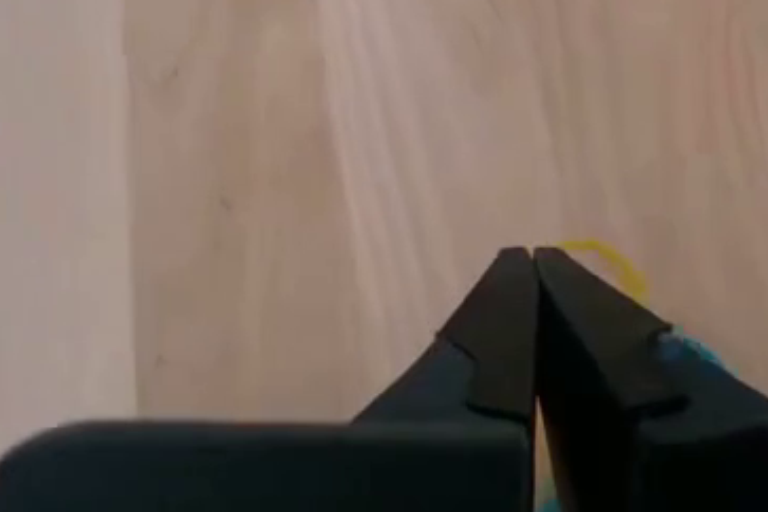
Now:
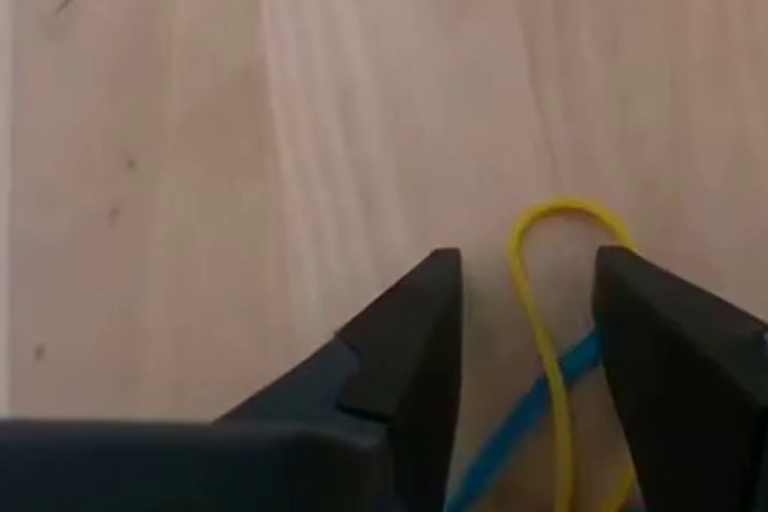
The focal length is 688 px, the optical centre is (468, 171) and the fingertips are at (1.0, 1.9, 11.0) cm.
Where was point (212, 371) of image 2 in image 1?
[300, 375]
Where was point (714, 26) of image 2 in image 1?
[698, 87]
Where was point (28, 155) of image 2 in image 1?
[145, 202]
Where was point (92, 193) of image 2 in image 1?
[197, 231]
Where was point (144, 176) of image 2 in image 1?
[239, 216]
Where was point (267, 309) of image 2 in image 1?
[342, 324]
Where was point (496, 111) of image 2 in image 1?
[520, 160]
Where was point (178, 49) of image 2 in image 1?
[262, 112]
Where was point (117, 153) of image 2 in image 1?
[215, 198]
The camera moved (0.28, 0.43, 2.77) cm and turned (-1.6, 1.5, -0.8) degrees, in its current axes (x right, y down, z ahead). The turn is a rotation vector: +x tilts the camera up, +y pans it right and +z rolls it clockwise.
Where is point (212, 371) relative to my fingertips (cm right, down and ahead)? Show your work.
In image 1: (300, 375)
Lens distortion: small
Without the rotation = (300, 375) rotated by (1.6, -1.5, 0.8) degrees = (279, 353)
Parallax in x = 279 - 212 = 67 px
Pixels from centre = 279 - 468 = -189 px
Depth = (focal length * move right - pixels from centre * move ahead) / parallax = (688 * 0.28 - (-189) * 2.77) / 67 = (192.64 - (-523.53)) / 67 = 716.17 / 67 = 10.7 cm
Right of the camera = (x - centre x) * depth / focal length = (212 - 468) * 10.7 / 688 = -4.0 cm
Down from the camera = (y - centre y) * depth / focal length = (371 - 171) * 10.7 / 688 = 3.1 cm
From the fingertips = (right, down, depth) - fingertips = (-4.0, 3.1, 10.7) - (1.0, 1.9, 11.0) = (-5.0, 1.2, -0.3) cm
Between the fingers? no
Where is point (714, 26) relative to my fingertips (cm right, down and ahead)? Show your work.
In image 1: (698, 87)
Lens distortion: small
Without the rotation = (698, 87) rotated by (1.6, -1.5, 0.8) degrees = (680, 71)
Parallax in y = 71 - 26 = 45 px
Pixels from centre = 71 - 171 = -100 px
Depth = (focal length * move down - pixels from centre * move ahead) / parallax = (688 * 0.43 - (-100) * 2.77) / 45 = (295.84 - (-277)) / 45 = 572.84 / 45 = 12.7 cm
Right of the camera = (x - centre x) * depth / focal length = (714 - 468) * 12.7 / 688 = 4.5 cm
Down from the camera = (y - centre y) * depth / focal length = (26 - 171) * 12.7 / 688 = -2.7 cm
From the fingertips = (right, down, depth) - fingertips = (4.5, -2.7, 12.7) - (1.0, 1.9, 11.0) = (3.5, -4.6, 1.7) cm
Between the fingers? no
